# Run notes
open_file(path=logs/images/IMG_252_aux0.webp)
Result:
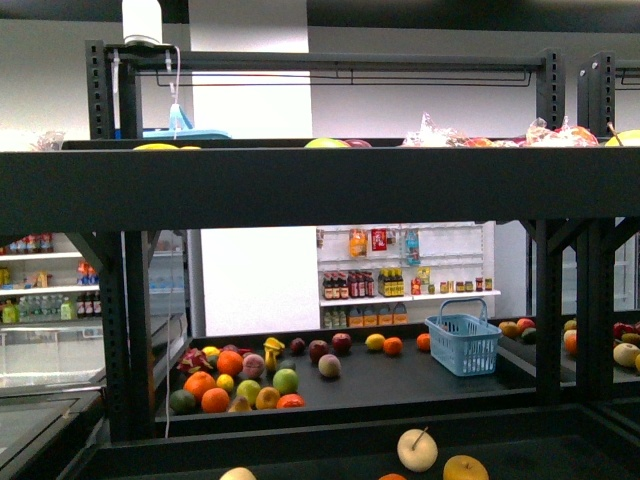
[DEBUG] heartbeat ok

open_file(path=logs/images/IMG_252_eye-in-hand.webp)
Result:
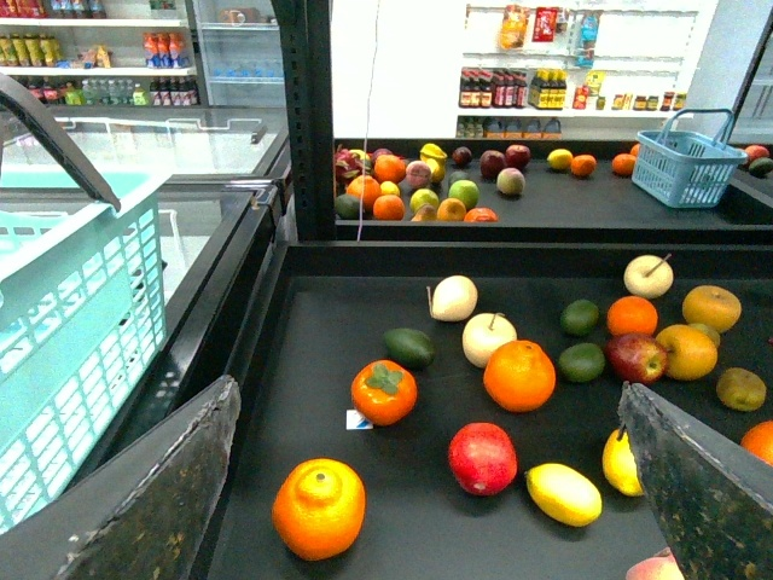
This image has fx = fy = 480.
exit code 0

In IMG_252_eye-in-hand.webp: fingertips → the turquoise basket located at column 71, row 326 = 35.8 cm
